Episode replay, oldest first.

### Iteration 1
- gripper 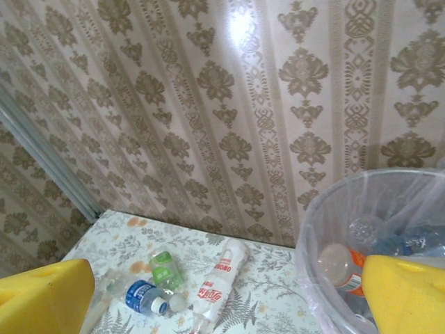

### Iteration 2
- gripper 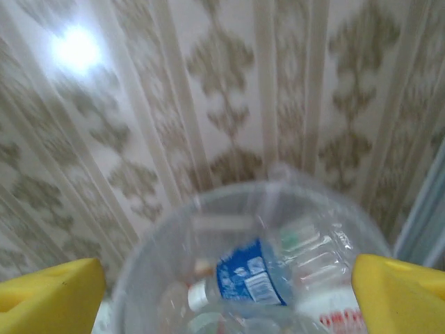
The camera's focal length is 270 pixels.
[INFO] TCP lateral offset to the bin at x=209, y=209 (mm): left 19
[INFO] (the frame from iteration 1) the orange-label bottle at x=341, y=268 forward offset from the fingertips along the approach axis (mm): 196
